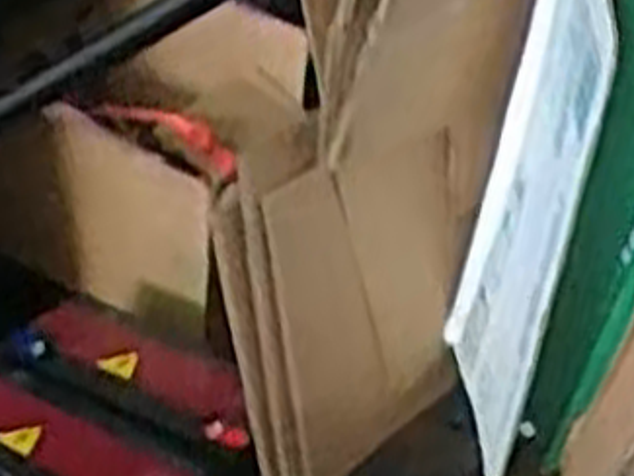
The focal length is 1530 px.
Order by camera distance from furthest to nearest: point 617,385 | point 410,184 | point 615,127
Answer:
point 410,184
point 617,385
point 615,127

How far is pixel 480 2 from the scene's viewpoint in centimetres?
64.2

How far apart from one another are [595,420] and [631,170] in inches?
4.90

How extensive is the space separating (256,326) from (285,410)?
4.4 centimetres

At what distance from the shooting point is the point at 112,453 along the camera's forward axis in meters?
0.74

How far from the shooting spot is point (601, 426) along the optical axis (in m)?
0.66

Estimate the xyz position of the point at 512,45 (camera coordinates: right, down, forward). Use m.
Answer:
(0.087, -0.086, 0.680)

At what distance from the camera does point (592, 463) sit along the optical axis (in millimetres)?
670

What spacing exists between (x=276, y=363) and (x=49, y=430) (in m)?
0.13

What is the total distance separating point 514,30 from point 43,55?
253 millimetres

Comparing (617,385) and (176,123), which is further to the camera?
(176,123)

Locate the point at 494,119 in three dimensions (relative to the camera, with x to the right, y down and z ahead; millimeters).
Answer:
(82, -55, 707)

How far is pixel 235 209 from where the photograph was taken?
0.64m

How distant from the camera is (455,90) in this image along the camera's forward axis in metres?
0.68

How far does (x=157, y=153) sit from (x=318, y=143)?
6.33 inches

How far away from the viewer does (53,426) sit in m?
0.73

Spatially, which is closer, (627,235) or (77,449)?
(627,235)

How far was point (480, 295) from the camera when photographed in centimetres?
72.9

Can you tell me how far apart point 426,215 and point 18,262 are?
8.99 inches

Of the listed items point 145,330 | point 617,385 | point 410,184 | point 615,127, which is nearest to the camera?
point 615,127

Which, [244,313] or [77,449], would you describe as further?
[77,449]

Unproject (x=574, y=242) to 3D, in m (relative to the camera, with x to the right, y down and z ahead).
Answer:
(0.103, 0.002, 0.608)

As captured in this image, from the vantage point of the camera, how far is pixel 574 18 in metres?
0.62
